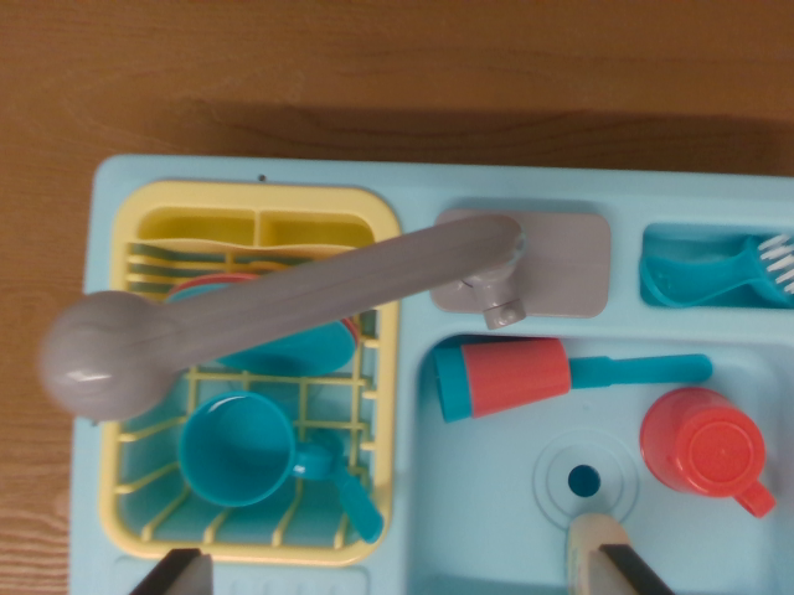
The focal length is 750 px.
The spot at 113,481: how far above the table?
Its height is 11.1 cm.
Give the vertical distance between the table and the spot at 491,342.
It's 6.1 cm up.
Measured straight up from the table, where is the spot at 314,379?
Its height is 5.1 cm.
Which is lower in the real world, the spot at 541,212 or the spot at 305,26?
The spot at 305,26 is lower.
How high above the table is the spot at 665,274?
Its height is 9.7 cm.
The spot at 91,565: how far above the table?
Its height is 10.7 cm.
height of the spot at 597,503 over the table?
It's 3.8 cm up.
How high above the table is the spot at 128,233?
Its height is 10.7 cm.
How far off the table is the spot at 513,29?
It's 0.0 cm up.
